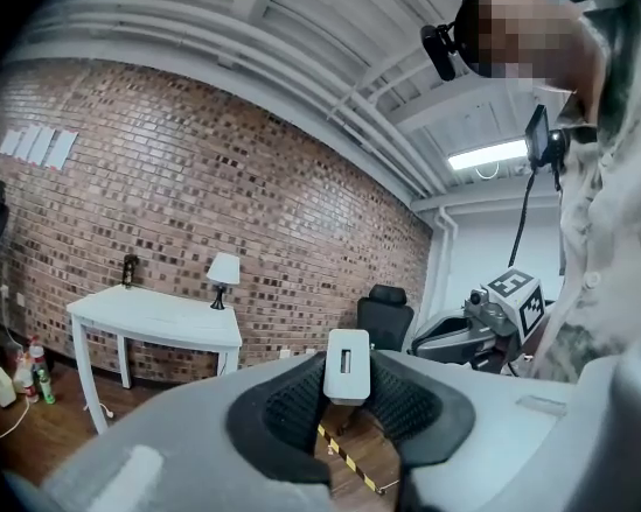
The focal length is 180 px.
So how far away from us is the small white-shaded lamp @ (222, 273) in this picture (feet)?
3.3 feet
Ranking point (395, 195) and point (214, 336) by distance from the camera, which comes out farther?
Point (395, 195)
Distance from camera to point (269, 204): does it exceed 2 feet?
Yes
